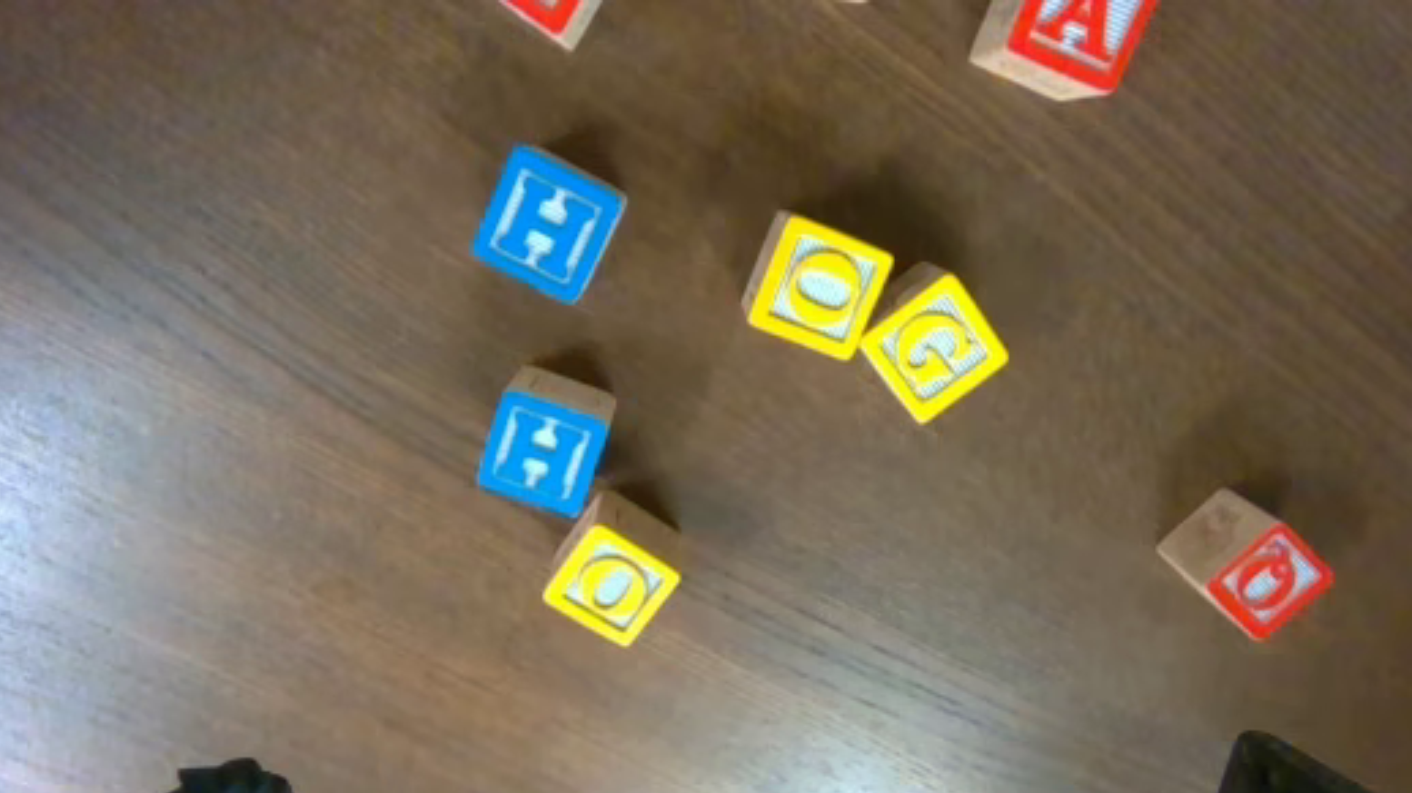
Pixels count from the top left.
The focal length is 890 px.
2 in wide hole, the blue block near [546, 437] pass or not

Yes.

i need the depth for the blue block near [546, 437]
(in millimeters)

It's roughly 244 mm from the lens.

